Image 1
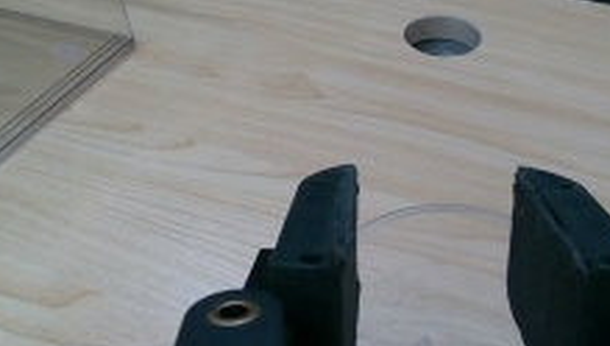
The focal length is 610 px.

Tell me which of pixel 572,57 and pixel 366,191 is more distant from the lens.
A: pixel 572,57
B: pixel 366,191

A

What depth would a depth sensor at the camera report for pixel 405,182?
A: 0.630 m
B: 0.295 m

B

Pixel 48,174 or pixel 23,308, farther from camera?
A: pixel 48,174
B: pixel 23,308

A

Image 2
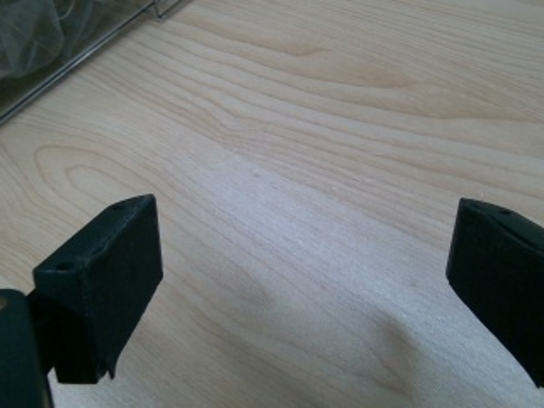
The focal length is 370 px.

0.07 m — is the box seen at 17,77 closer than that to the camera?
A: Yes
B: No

B

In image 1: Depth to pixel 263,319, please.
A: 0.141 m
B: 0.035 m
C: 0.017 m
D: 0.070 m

D

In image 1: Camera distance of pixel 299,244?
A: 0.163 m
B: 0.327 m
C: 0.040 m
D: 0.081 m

D

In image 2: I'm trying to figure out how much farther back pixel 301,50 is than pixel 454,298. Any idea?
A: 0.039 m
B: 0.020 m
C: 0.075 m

C

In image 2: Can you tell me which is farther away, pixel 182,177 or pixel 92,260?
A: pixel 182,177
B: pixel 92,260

A

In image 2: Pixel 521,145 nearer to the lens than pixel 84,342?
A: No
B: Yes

A

